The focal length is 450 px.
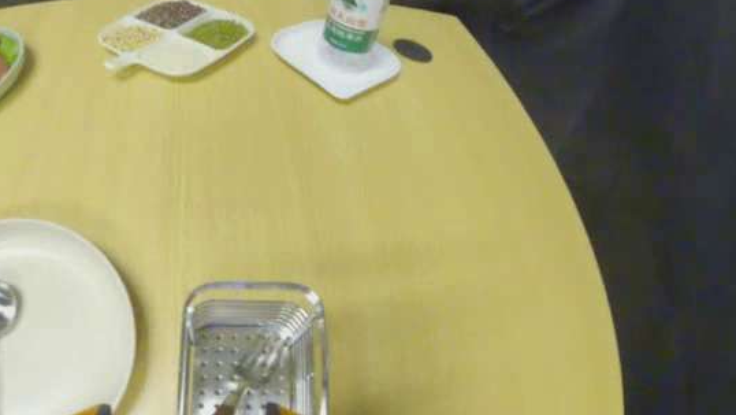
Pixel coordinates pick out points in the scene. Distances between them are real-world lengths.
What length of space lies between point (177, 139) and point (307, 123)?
13.6 cm

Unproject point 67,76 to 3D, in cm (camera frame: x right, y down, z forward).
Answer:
(-34.2, -19.6, 43.1)

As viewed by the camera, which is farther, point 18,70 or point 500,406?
point 18,70

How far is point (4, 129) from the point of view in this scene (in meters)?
0.359

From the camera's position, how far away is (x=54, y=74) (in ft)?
1.404

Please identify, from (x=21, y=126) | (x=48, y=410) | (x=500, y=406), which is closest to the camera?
(x=48, y=410)

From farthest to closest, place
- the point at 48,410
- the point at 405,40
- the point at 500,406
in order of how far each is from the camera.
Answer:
the point at 405,40 → the point at 500,406 → the point at 48,410

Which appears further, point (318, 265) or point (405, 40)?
point (405, 40)

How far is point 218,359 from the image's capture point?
10.55 inches

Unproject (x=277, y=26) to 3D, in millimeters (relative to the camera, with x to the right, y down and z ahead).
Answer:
(-107, -295, 583)

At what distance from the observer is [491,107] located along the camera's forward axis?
583 millimetres

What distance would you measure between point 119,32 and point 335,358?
516 mm

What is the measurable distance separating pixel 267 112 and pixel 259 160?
0.080 meters

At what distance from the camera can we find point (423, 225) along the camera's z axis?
0.417 meters

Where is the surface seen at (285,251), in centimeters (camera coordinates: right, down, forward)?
(-6.7, 4.1, 35.9)

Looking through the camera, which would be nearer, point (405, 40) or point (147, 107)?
point (147, 107)

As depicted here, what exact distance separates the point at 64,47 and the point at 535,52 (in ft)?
2.776

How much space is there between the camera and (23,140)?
35.6cm

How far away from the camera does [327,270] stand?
14.12 inches

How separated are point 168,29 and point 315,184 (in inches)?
12.70

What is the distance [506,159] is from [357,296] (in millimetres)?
283

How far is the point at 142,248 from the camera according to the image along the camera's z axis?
0.322 metres

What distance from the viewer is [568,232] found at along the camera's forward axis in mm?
475
